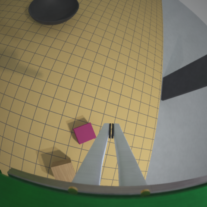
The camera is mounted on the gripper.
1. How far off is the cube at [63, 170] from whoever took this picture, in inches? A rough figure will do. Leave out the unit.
12
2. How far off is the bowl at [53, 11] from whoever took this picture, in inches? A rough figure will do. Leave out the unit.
17
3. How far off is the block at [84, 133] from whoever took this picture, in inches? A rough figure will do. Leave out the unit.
14
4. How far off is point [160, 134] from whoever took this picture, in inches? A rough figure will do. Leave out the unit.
62
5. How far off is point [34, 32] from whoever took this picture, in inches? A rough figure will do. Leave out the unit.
15
